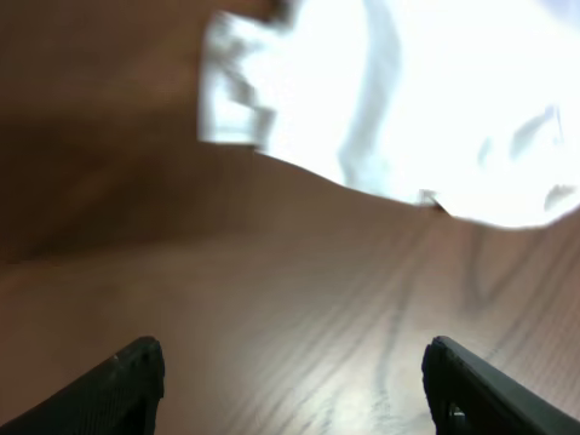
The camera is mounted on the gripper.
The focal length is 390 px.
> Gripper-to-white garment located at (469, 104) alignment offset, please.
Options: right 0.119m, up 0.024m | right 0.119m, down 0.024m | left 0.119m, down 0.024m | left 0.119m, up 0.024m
right 0.119m, up 0.024m
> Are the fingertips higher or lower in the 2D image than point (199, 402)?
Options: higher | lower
higher
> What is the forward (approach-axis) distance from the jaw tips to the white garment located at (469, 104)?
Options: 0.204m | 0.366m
0.204m
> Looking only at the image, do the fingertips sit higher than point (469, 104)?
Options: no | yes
no
